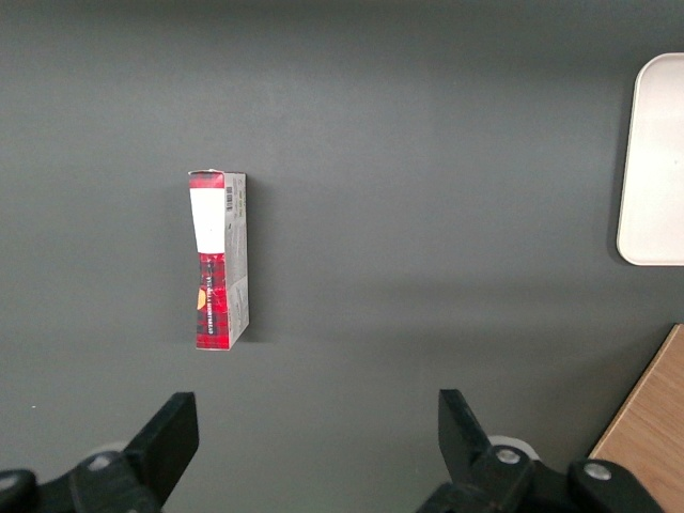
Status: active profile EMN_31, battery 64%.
1. The carton @ (x=219, y=260) closer than 700 mm to the lens? Return a boolean.
True
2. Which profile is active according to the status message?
The active profile is EMN_31.
3. Estimate the true distance between the spot at pixel (x=468, y=63) and the carton @ (x=219, y=260). Report lengths in mm. A rough figure will do.
377 mm
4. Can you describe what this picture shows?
A narrow box with a red plaid pattern lies on a plain grey surface, with part of a pale tray-like item and a wooden item at the right and two black gripper fingers along the bottom.
5. How far away from the viewer does the spot at pixel (x=384, y=434) sit, in mm? A rough figure will do.
596 mm
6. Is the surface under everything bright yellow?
No, it's grey.
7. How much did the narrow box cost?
I can't tell its price from the photo.
